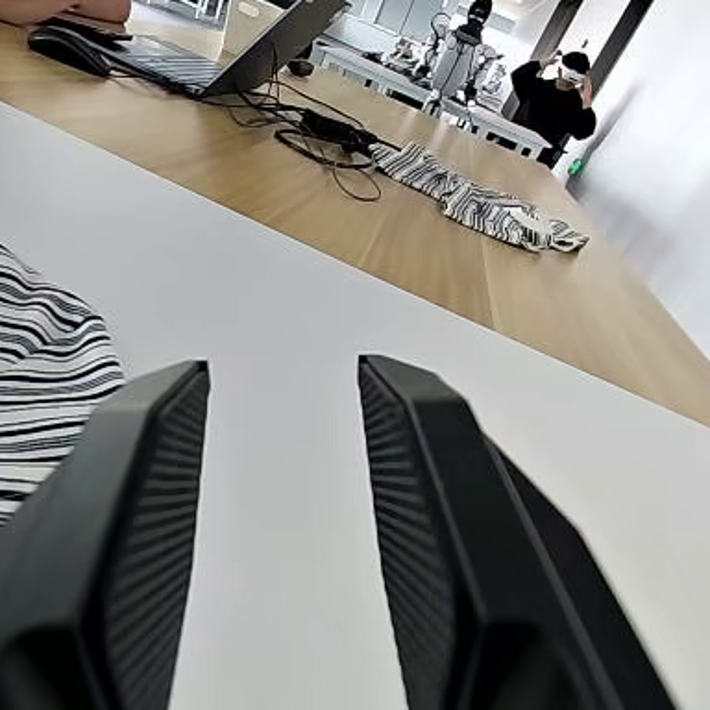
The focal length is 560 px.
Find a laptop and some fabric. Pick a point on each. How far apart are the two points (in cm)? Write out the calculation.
Laptop: pixel (196, 76), depth ≈ 79.4 cm
Fabric: pixel (489, 211), depth ≈ 74.7 cm
Offset in the image plane ≈ 44.5 cm
Depth offset = 79.4 - 74.7 = 4.7 cm
Distance = √(offset in the image plane² + depth offset²) = √(44.5² + 4.7²) = 44.7 cm
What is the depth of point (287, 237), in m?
0.454
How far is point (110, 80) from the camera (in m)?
0.687
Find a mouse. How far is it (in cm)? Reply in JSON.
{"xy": [61, 45], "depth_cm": 67.2}
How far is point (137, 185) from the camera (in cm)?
42.7
